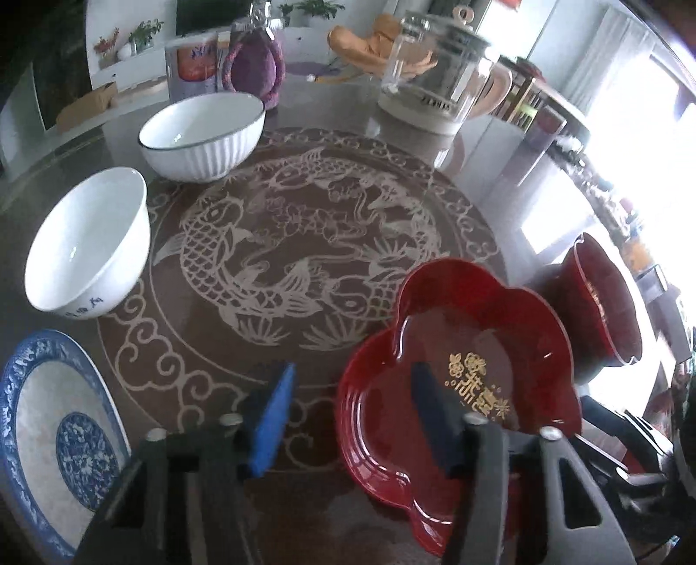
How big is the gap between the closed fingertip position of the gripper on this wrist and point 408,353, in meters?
0.046

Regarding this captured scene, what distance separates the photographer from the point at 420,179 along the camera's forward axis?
262mm

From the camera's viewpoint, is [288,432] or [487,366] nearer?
[288,432]

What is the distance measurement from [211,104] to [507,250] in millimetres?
335

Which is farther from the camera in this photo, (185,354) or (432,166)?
(432,166)

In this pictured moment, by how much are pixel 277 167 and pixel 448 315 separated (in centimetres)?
20.0

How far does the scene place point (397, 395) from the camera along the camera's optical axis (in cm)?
14.6

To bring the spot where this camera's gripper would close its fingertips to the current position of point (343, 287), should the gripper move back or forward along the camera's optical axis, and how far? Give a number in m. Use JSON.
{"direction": "forward", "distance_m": 0.050}

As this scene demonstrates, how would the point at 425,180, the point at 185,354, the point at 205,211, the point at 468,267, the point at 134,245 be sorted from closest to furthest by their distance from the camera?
the point at 134,245
the point at 185,354
the point at 468,267
the point at 205,211
the point at 425,180

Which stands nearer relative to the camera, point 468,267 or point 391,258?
point 468,267

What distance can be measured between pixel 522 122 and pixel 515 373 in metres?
2.369

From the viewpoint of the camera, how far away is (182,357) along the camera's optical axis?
0.445ft

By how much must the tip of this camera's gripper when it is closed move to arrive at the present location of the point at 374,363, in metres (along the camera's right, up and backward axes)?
(0.012, -0.001, -0.013)

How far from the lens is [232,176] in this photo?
0.209m

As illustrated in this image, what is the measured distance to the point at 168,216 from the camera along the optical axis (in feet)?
0.578

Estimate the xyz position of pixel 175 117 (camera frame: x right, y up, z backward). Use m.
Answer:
(-0.167, 0.171, -0.167)

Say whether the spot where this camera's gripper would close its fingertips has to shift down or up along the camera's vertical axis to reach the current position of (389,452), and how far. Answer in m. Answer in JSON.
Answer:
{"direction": "down", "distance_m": 0.051}

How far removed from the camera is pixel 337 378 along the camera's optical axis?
152 mm

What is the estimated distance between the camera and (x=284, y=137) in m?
0.251

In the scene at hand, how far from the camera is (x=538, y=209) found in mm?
312

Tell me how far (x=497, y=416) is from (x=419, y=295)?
105 millimetres

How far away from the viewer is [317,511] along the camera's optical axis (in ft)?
0.371

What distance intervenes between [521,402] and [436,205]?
19.5 cm

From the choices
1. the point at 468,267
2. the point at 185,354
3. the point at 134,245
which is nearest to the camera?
the point at 134,245

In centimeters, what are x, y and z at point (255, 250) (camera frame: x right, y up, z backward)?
(-6.8, 3.4, -18.0)

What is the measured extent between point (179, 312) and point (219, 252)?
5.2 cm

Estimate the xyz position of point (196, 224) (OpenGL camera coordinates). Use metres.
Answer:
(-0.122, 0.058, -0.178)
